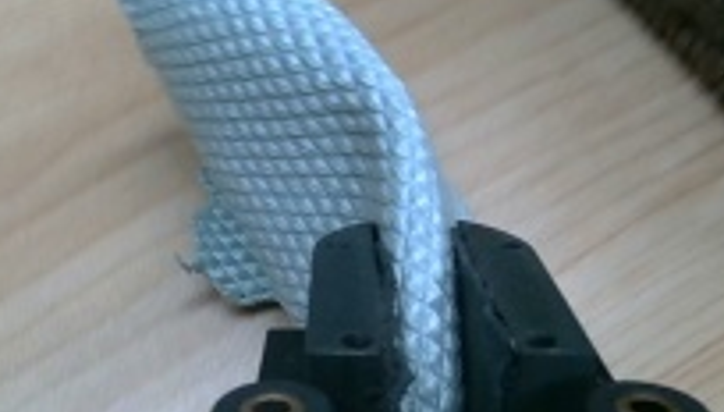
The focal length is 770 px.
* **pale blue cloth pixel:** [296, 101]
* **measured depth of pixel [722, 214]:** 15.4 cm
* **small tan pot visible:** No
